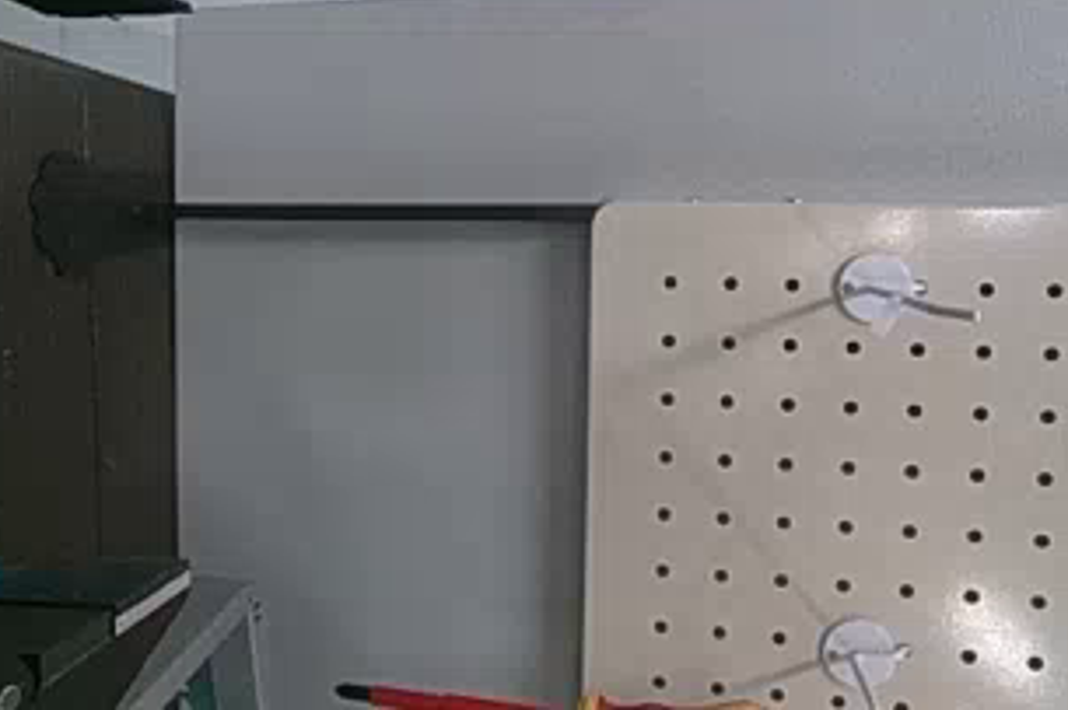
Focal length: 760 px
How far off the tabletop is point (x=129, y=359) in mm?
29 millimetres
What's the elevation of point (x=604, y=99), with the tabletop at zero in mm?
0 millimetres
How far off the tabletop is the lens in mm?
403 millimetres
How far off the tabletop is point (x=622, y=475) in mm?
29 millimetres
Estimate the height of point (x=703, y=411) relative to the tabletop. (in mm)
27 millimetres
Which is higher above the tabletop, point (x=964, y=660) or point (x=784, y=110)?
point (x=964, y=660)
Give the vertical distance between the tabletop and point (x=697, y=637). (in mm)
31 millimetres
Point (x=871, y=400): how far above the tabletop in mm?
27 millimetres
